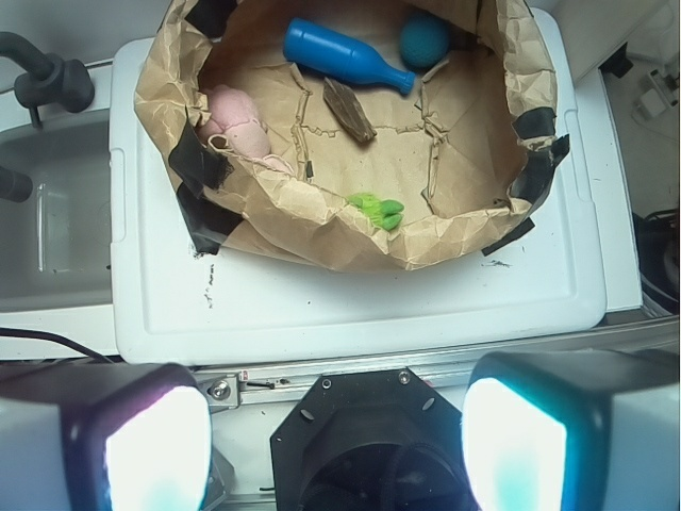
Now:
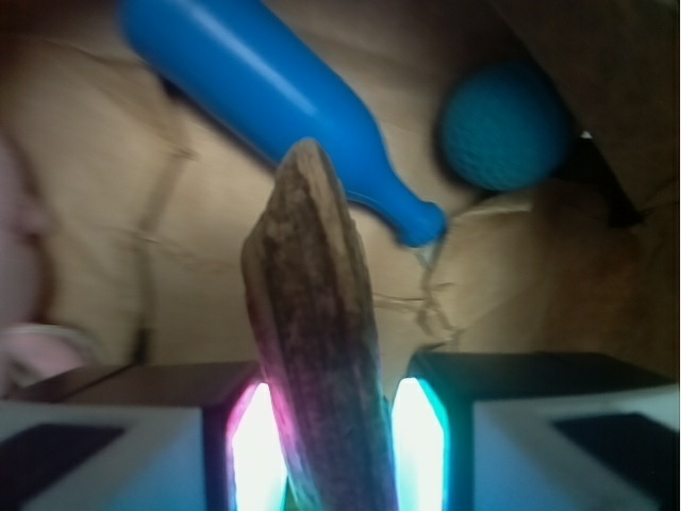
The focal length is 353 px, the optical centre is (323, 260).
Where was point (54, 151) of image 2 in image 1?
[262, 104]
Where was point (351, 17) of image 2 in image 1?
[354, 26]
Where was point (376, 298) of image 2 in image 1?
[401, 127]
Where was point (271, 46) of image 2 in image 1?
[330, 37]
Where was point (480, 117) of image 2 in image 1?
[411, 36]
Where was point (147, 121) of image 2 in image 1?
[292, 85]
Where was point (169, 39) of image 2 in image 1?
[299, 46]
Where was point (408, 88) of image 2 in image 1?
[384, 43]
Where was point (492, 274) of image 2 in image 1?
[452, 102]
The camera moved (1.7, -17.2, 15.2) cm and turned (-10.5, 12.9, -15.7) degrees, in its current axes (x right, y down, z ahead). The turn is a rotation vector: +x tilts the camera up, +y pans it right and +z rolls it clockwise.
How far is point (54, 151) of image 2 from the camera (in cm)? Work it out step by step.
In image 1: (262, 104)
Lens distortion: too large to triangulate
Depth: about 10.8 cm
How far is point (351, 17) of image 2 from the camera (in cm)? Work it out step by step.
In image 1: (354, 26)
Lens distortion: too large to triangulate
Depth: about 11.4 cm
